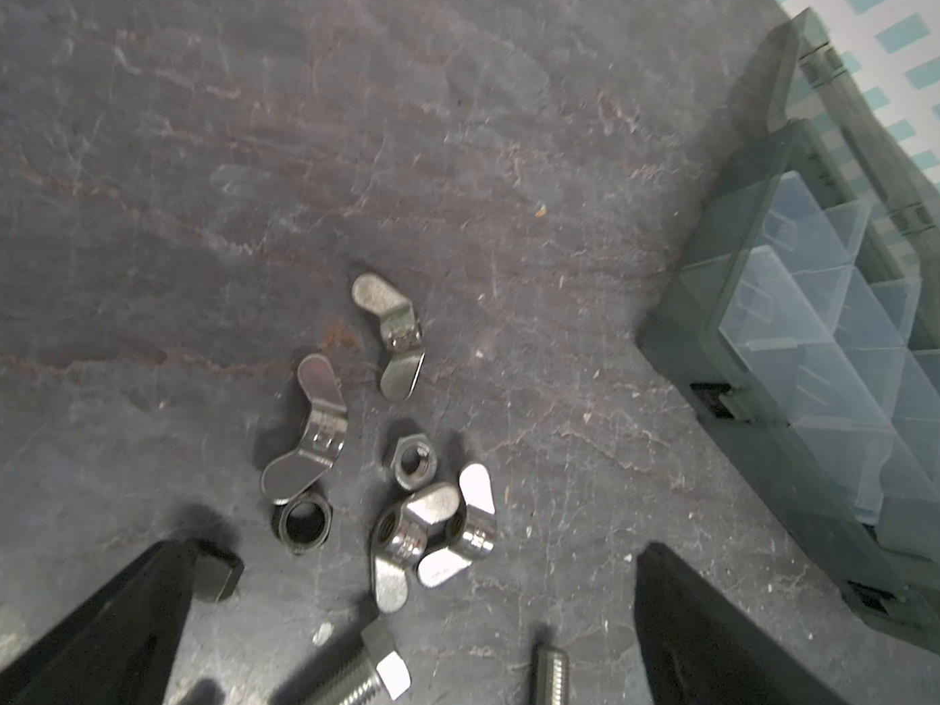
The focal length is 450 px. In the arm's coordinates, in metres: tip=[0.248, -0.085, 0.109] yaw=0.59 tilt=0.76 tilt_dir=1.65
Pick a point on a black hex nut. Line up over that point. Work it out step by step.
Black hex nut: pixel (304, 523)
Spot straight below the gripper: (303, 495)
Error right in the image ≈ 0.002 m
Error up in the image ≈ -0.011 m
Image right, in the arm's axes = (cos(yaw), sin(yaw)) = (cos(0.59), sin(0.59)) = (0.831, 0.556)
Image up, in the arm's axes = (-sin(yaw), cos(yaw)) = (-0.556, 0.831)
Move = error right · image right + error up · image up = 0.002 · (0.831, 0.556) + (-0.011) · (-0.556, 0.831) = (0.008, -0.008) m
New position = tip + move = (0.248, -0.085) + (0.008, -0.008) = (0.256, -0.093) m
Distance to move = √(0.008² + (-0.008)²) = 0.011 m
Lined up before moving (within 0.02 m)? 0.011 < 0.02, so yes
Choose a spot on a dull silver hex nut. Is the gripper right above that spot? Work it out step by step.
Dull silver hex nut: pixel (408, 464)
Spot straight below the gripper: (303, 495)
Error right in the image ≈ 0.051 m
Error up in the image ≈ 0.007 m
Image right, in the arm's axes = (cos(yaw), sin(yaw)) = (cos(0.59), sin(0.59)) = (0.831, 0.556)
Image up, in the arm's axes = (-sin(yaw), cos(yaw)) = (-0.556, 0.831)
Move = error right · image right + error up · image up = 0.051 · (0.831, 0.556) + 0.007 · (-0.556, 0.831) = (0.038, 0.034) m
New position = tip + move = (0.248, -0.085) + (0.038, 0.034) = (0.286, -0.051) m
Distance to move = √(0.038² + 0.034²) = 0.051 m
Lined up (within 0.02 m)? 0.051 ≥ 0.02, so no
